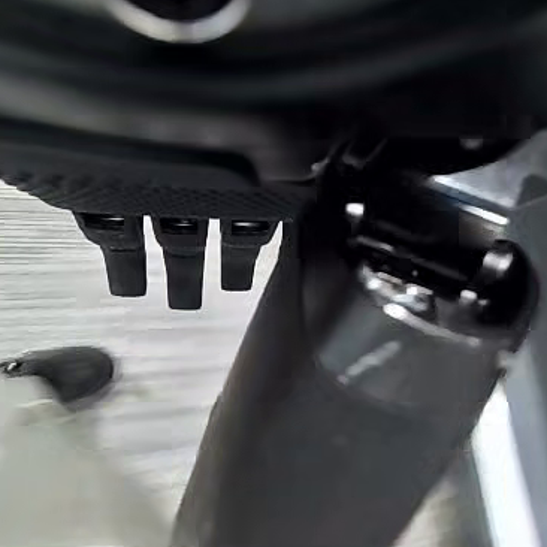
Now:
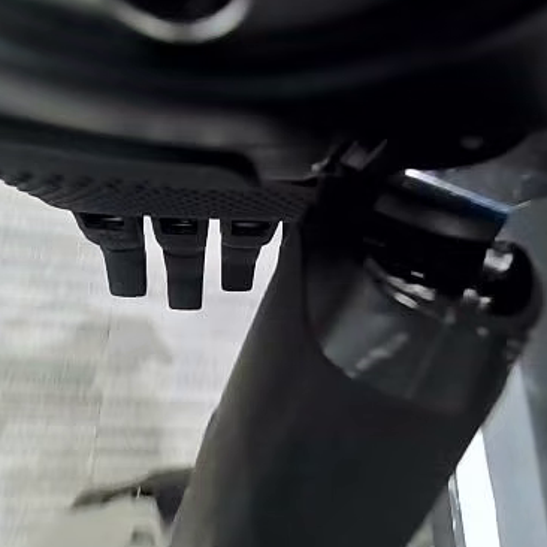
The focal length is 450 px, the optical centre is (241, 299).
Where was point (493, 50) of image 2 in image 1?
on the gripper
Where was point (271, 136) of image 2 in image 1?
on the gripper
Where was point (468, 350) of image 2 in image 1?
on the gripper
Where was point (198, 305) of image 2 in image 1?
on the gripper
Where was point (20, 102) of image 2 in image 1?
on the gripper
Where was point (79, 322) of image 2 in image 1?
hidden
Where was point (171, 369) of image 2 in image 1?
hidden
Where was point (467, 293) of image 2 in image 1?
on the gripper
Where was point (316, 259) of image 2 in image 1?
on the gripper
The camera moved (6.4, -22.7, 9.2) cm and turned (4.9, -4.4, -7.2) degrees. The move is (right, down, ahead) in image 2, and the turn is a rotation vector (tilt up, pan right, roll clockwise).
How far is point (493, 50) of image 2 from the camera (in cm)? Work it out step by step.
Same point in image 1: it moves with the camera, so can't triangulate
Depth by eye ≈ 5.5 cm
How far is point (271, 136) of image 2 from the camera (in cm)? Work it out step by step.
Same point in image 1: it moves with the camera, so can't triangulate
Depth by eye ≈ 6.5 cm
